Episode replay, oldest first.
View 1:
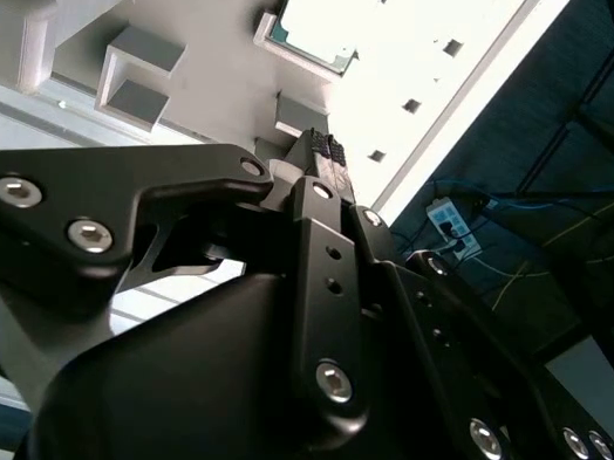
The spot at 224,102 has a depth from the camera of 11 inches.
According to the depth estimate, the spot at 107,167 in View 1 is 3 inches from the camera.
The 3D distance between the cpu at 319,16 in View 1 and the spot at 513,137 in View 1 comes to 44 inches.
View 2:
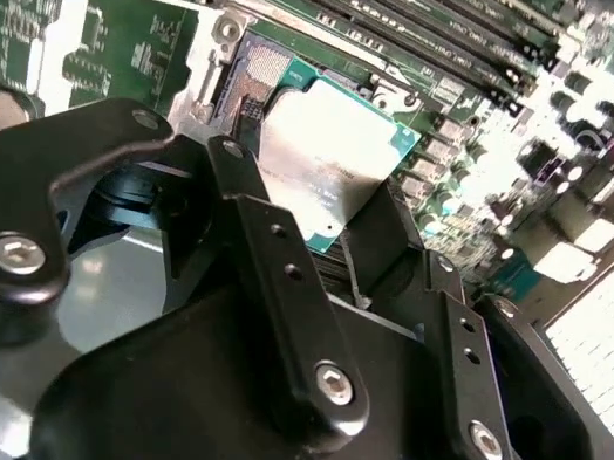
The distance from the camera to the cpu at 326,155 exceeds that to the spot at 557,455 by 2 inches.
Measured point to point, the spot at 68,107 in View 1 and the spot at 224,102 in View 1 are 4 inches apart.
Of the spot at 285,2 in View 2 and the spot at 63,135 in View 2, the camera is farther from the spot at 285,2 in View 2.
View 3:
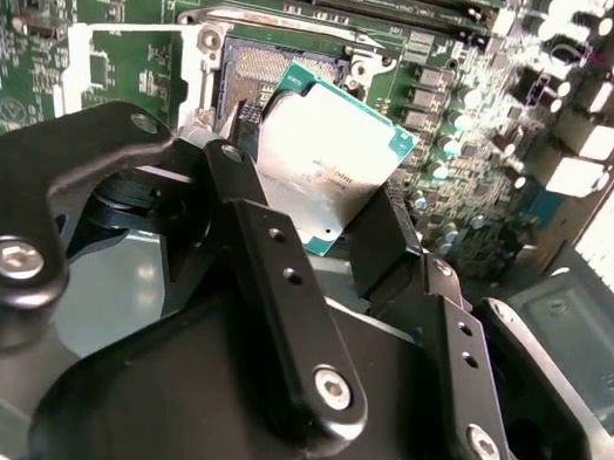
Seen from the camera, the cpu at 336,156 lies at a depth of 6 inches.
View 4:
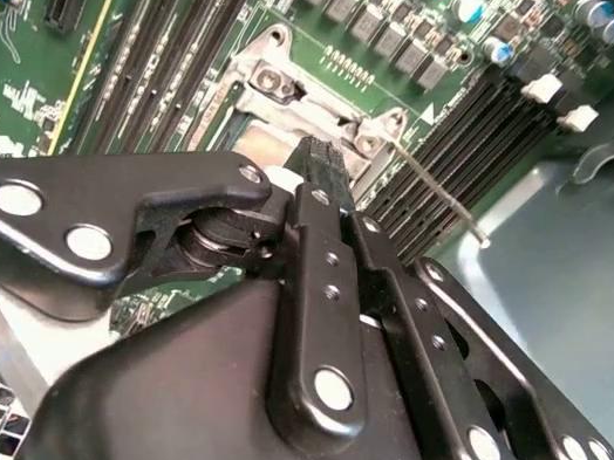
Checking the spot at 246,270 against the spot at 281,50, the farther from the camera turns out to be the spot at 281,50.
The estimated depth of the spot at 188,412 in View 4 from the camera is 2 inches.
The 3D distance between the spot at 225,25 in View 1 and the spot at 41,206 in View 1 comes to 9 inches.
